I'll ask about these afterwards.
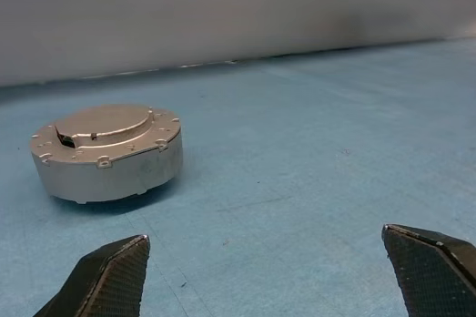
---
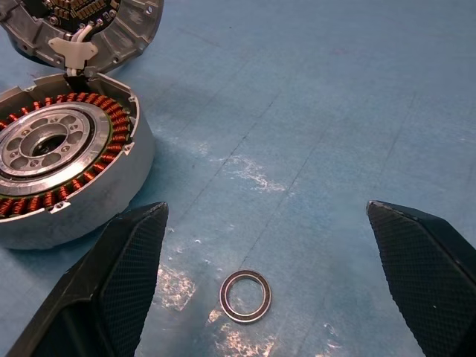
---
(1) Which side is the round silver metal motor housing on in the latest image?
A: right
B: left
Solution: B: left
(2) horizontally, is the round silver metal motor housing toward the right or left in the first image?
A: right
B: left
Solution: B: left
